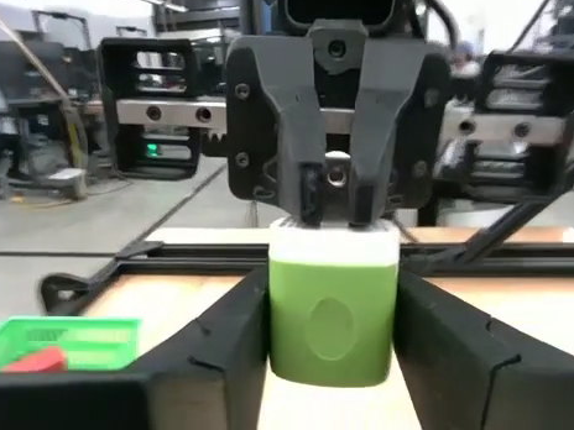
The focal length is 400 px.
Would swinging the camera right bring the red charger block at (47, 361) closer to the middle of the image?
no
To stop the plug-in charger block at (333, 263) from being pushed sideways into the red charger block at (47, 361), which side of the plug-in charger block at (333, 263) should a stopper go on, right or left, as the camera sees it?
left
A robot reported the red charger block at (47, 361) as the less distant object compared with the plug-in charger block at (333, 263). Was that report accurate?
no
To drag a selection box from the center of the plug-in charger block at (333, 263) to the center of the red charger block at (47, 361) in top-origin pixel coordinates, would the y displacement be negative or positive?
positive
